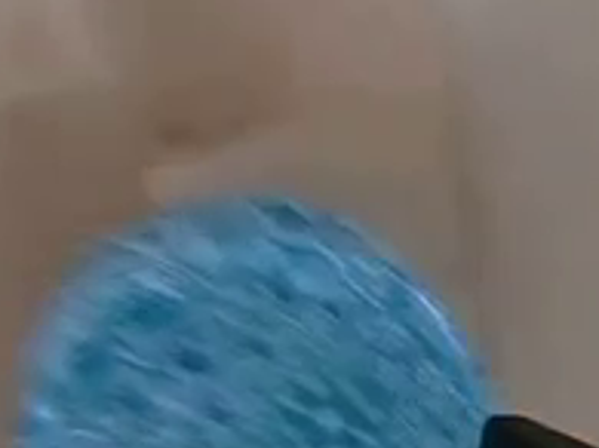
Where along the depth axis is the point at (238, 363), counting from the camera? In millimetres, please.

123 mm

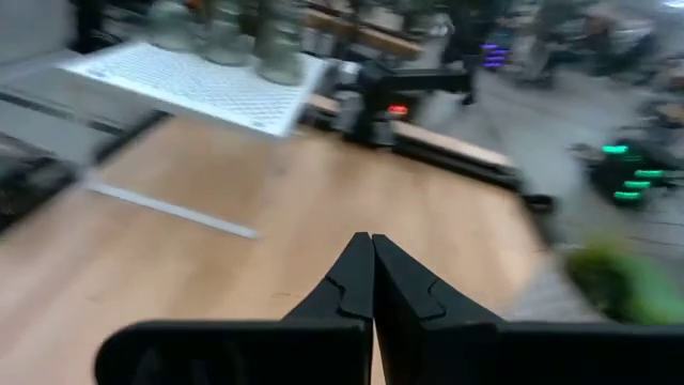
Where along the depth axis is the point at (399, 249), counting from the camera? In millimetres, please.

92 mm

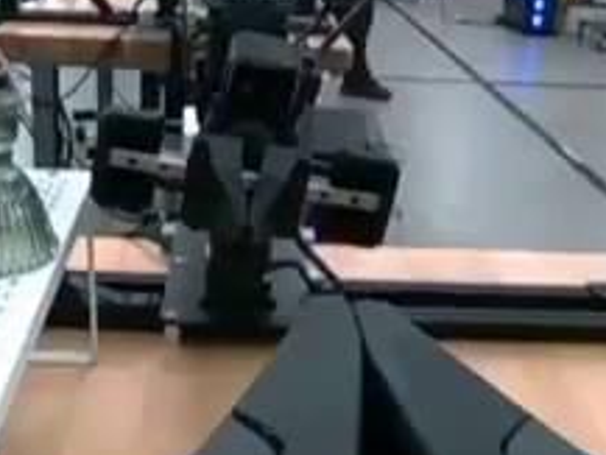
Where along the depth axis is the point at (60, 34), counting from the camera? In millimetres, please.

1841 mm

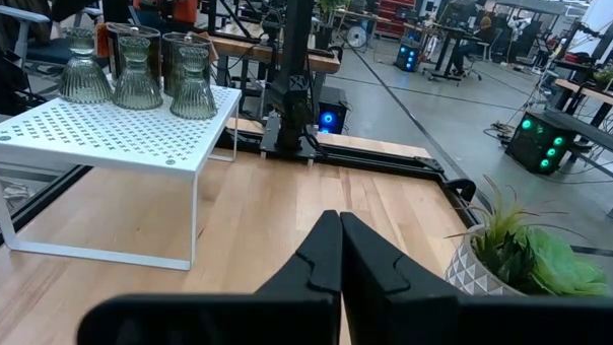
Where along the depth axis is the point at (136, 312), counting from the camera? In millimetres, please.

34 mm

